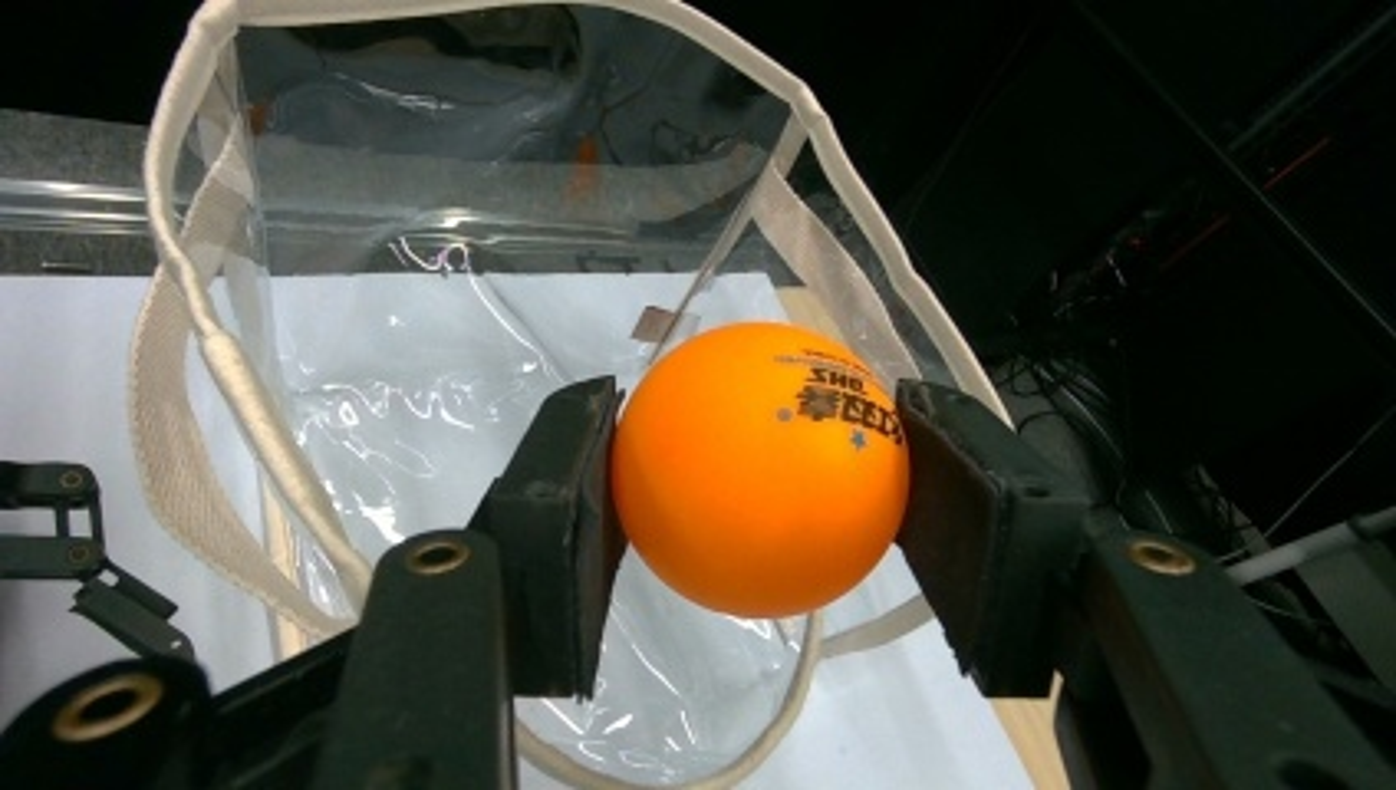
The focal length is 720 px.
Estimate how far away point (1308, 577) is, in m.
1.266
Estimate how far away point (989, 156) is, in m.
1.327
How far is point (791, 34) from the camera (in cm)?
118.3
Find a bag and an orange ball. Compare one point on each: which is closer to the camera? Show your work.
Bag: pixel (482, 192), depth ≈ 33.3 cm
Orange ball: pixel (758, 452), depth ≈ 8.3 cm
Comparison: 8.3 < 33.3
Closer to the camera: orange ball
